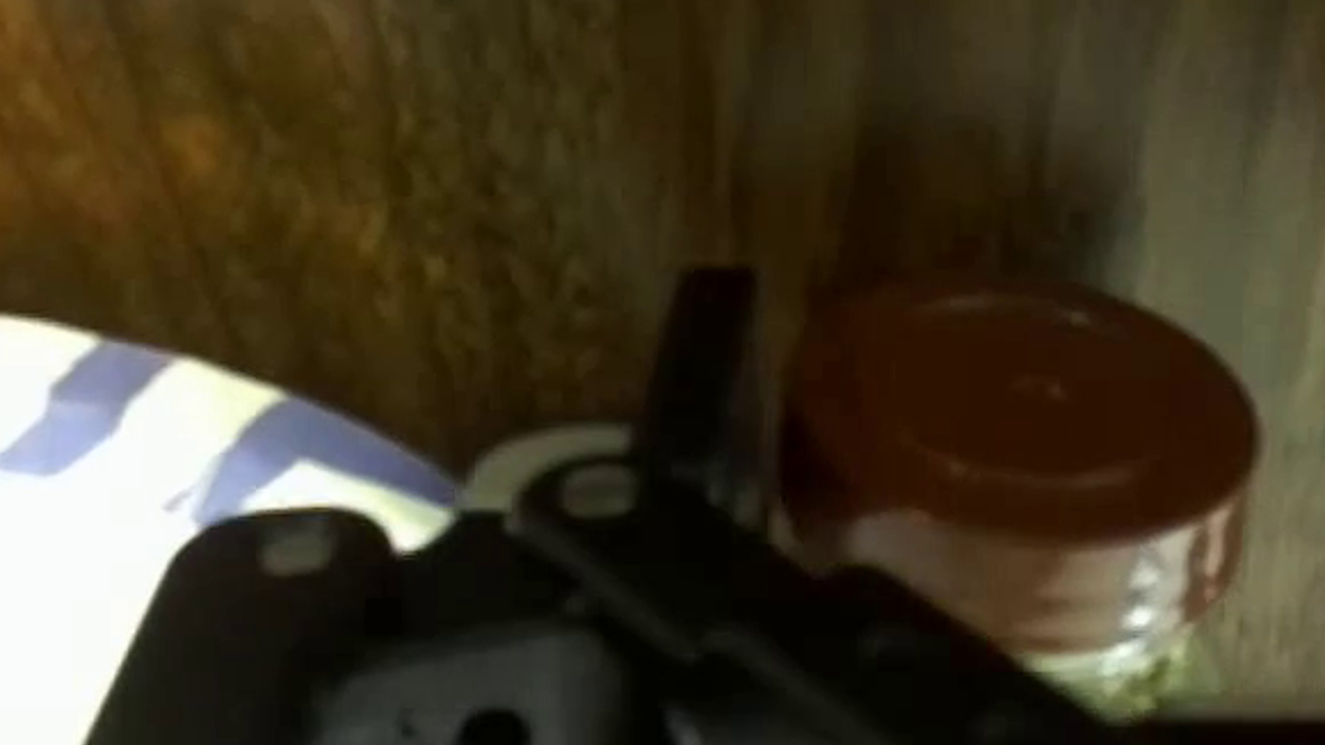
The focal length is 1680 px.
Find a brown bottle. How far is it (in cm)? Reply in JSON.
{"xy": [1017, 405], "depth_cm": 15.1}
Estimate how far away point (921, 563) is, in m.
0.138
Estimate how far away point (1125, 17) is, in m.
0.165
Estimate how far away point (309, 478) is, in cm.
13.0
